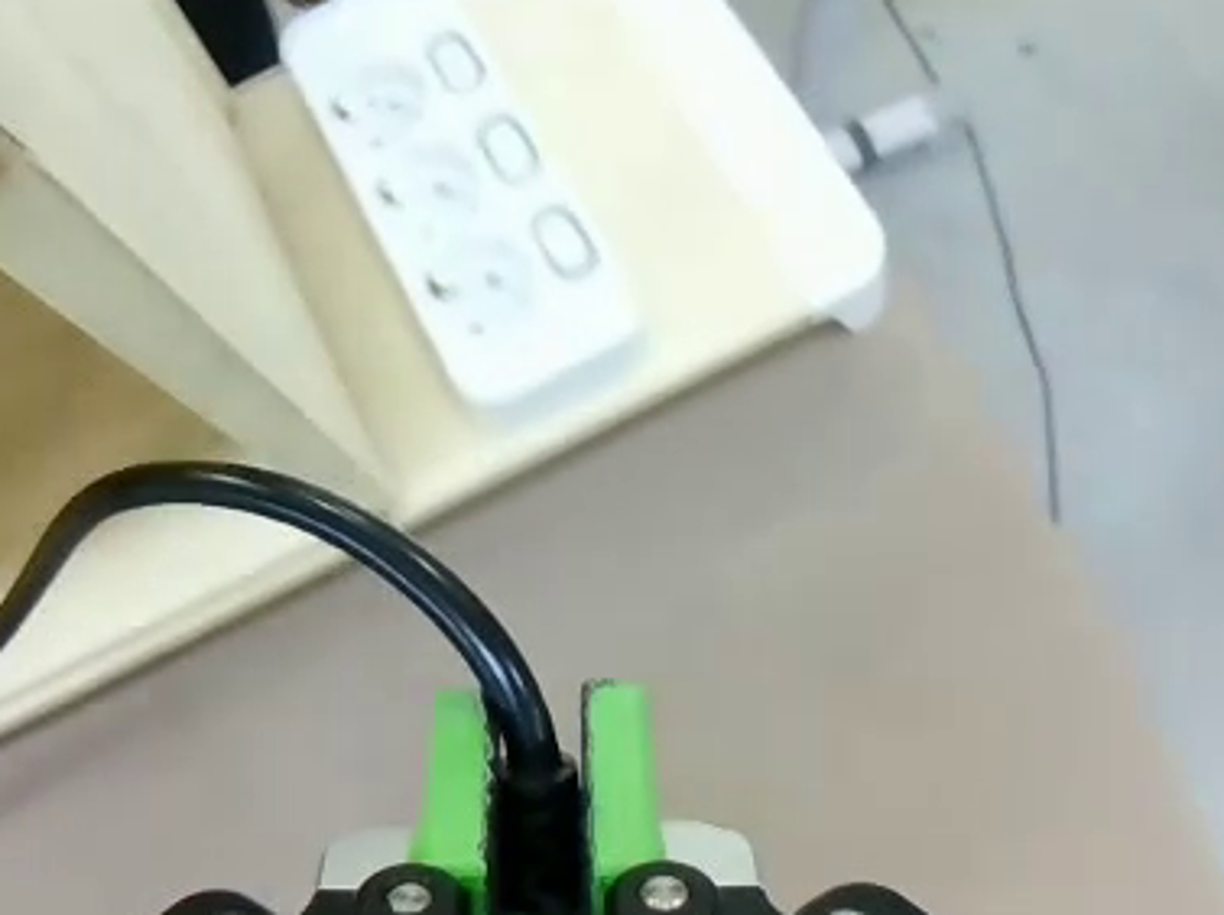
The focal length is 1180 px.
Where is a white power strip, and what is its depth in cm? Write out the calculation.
Location: (517, 290)
Edges: (360, 206), (527, 118)
Size in pixels = √((527 − 360)² + (206 − 118)²) = 189 px
Real size ≈ 6.7 cm
Distance from the camera = focal length × real size ÷ size in pixels = 1180 × 6.7 ÷ 189 = 41.8 cm
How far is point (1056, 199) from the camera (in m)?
1.420
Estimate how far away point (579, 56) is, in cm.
45.6
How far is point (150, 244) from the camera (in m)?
0.208
